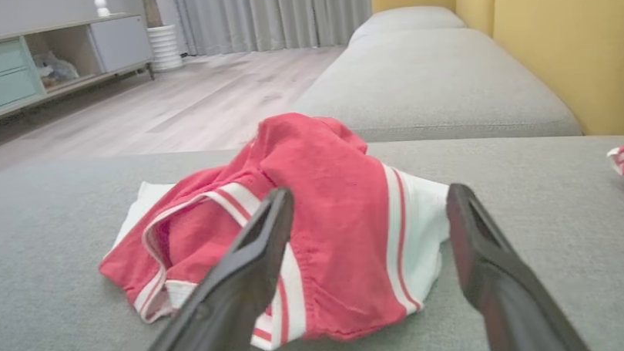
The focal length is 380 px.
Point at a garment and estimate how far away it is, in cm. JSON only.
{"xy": [369, 231], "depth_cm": 22.1}
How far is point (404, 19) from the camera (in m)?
2.005
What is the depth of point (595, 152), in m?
0.418
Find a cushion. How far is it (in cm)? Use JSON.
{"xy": [417, 85], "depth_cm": 76.7}
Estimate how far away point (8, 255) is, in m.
0.325
